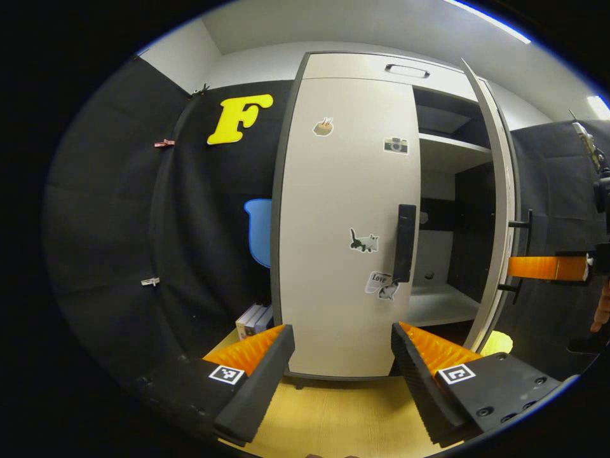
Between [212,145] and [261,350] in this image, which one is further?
[212,145]

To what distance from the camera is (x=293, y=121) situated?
1.192 feet

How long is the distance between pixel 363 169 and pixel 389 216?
10.7 cm

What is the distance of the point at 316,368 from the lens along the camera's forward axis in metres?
0.389

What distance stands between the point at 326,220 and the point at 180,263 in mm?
776

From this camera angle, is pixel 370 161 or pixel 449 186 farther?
pixel 449 186

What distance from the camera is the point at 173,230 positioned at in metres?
0.780

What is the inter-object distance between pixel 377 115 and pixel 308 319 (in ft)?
1.598

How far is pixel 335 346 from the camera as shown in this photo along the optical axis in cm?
37.2

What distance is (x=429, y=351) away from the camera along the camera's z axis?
0.084 m

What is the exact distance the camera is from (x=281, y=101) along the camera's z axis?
77.7cm

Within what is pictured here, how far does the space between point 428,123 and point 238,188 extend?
2.482ft

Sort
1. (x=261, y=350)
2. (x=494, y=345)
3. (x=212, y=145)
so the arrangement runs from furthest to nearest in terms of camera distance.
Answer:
1. (x=212, y=145)
2. (x=494, y=345)
3. (x=261, y=350)

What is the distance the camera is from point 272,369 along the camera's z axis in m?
0.096

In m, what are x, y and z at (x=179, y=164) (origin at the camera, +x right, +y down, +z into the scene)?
(-0.591, -0.327, 0.762)

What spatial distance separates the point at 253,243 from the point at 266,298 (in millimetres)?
268

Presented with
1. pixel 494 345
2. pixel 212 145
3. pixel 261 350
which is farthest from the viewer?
pixel 212 145

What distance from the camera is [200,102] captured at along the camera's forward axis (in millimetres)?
761

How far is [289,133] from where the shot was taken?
1.201 feet

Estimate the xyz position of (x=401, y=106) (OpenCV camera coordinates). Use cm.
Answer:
(18.3, -29.2, 31.4)

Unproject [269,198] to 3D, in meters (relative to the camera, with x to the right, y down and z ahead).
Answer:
(-0.143, -0.135, 0.779)

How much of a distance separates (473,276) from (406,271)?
33.6 centimetres

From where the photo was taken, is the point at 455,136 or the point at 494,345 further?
the point at 455,136
